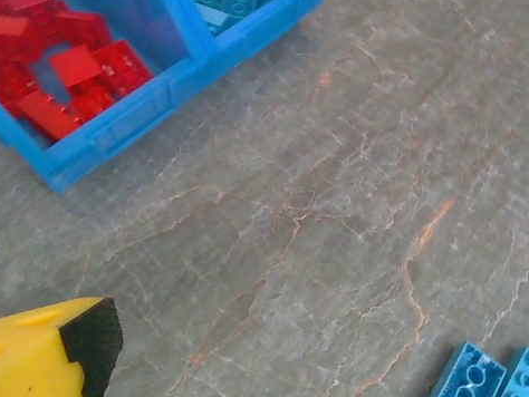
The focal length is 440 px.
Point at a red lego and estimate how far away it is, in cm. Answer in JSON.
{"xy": [50, 117], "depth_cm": 34.1}
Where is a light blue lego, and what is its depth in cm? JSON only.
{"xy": [464, 390], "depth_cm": 29.1}
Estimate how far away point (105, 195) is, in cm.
35.1
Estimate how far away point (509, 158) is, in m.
0.41
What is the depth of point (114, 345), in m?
0.09
